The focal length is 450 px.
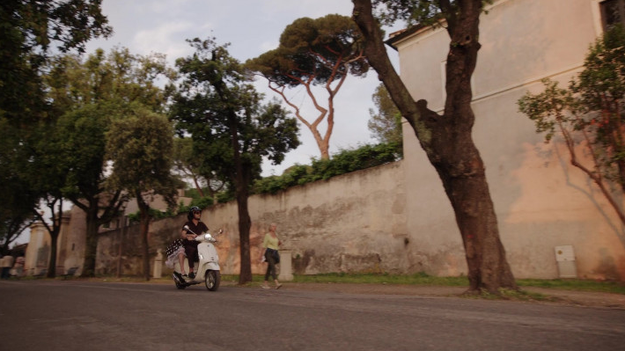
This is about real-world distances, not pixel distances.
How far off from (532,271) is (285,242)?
34.0ft

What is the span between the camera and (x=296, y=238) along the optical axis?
1980 cm

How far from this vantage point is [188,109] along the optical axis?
16066 millimetres

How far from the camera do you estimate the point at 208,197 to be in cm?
2609

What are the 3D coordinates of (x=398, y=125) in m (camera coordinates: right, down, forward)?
(3.55, -2.08, 18.74)

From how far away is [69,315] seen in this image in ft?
18.0

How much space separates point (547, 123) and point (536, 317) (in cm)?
805

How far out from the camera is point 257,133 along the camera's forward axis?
1731 centimetres

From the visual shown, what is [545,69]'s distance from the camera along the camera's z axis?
44.4 ft

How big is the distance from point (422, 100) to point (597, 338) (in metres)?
6.20

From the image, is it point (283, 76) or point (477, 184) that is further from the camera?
point (283, 76)

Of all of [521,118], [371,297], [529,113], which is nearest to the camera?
[371,297]

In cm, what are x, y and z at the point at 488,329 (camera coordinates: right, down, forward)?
(151, 132, 392)

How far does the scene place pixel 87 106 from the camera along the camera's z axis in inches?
987

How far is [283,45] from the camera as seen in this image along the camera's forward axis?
27.9m

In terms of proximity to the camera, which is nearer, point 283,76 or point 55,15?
point 55,15

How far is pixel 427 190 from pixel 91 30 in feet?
37.3

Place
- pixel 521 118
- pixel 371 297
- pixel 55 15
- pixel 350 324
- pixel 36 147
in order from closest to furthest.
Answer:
pixel 350 324 → pixel 371 297 → pixel 55 15 → pixel 521 118 → pixel 36 147

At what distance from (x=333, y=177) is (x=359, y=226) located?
251cm

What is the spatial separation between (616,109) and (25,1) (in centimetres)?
1329

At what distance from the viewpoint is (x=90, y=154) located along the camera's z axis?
79.4 ft

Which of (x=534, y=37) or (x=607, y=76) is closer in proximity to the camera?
(x=607, y=76)

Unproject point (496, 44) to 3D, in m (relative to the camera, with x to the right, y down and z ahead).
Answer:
(6.08, -4.33, 14.93)
